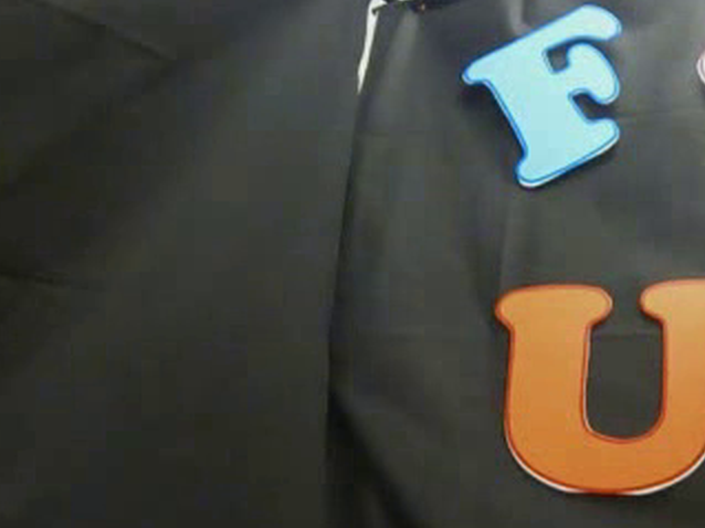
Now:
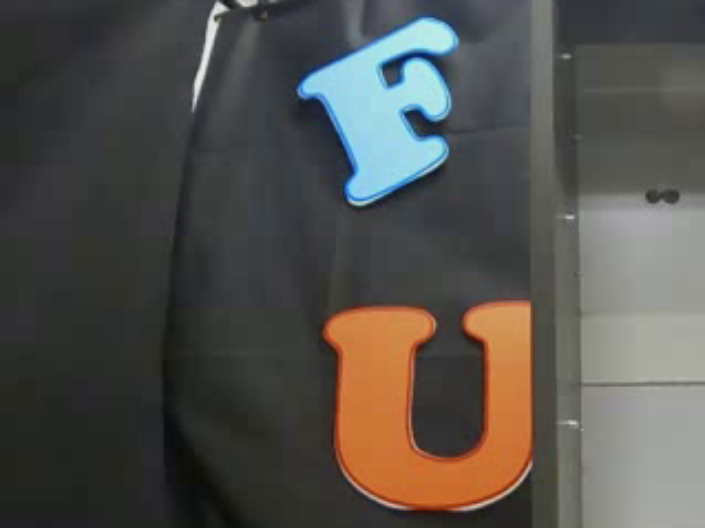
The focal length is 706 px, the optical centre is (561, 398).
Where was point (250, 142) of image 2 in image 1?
[416, 127]
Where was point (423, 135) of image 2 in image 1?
[592, 118]
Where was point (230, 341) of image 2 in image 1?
[400, 317]
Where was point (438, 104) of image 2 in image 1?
[606, 88]
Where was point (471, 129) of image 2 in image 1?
[640, 111]
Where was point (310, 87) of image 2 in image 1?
[475, 73]
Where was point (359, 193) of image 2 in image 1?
[529, 175]
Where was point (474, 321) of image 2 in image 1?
[651, 299]
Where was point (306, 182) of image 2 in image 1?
[475, 165]
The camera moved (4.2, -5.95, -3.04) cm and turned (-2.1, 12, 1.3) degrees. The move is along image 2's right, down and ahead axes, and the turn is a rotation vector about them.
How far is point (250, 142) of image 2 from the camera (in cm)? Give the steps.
In image 1: (416, 127)
Lens distortion: too large to triangulate
Estimated depth ≈ 93.4 cm
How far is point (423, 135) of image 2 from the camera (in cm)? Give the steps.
In image 1: (592, 118)
Lens distortion: too large to triangulate
Estimated depth ≈ 95.8 cm
